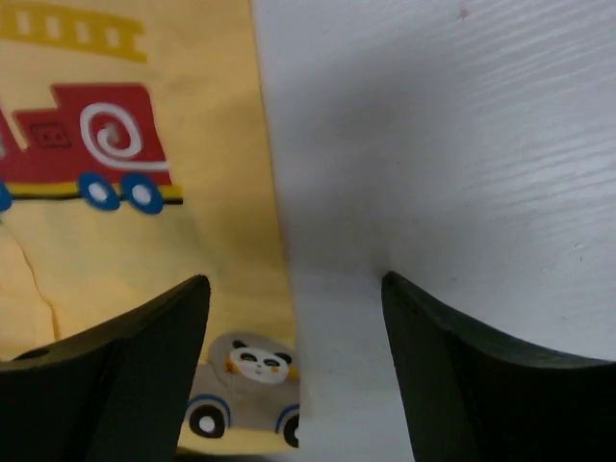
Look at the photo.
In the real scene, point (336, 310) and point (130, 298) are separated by 100 mm, point to point.
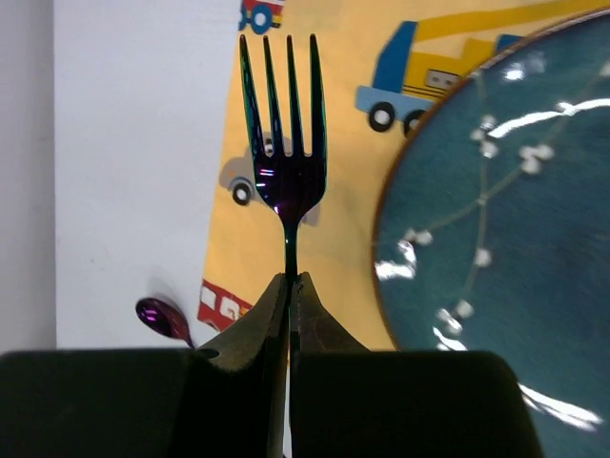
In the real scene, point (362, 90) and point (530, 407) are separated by 203 mm, point to point.
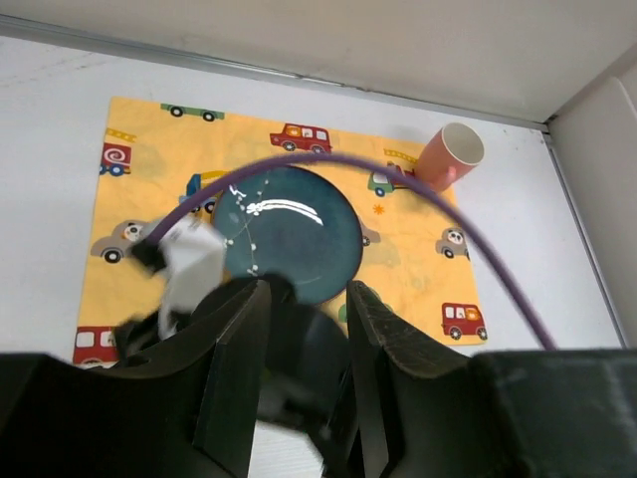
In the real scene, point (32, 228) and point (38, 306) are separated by 94 mm, point to point.
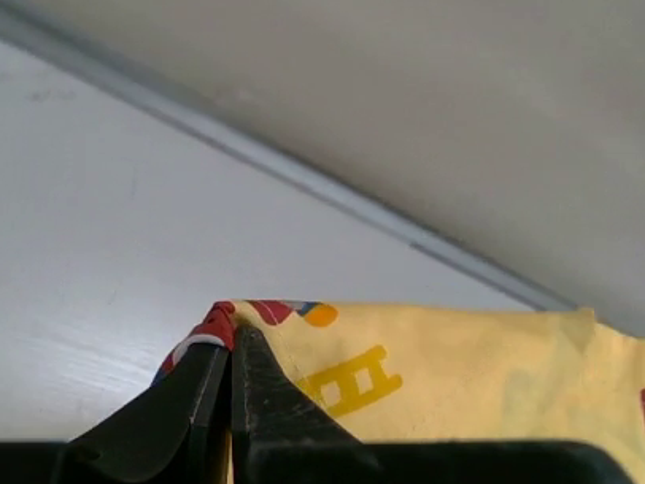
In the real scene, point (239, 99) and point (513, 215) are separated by 294 mm, point to point.
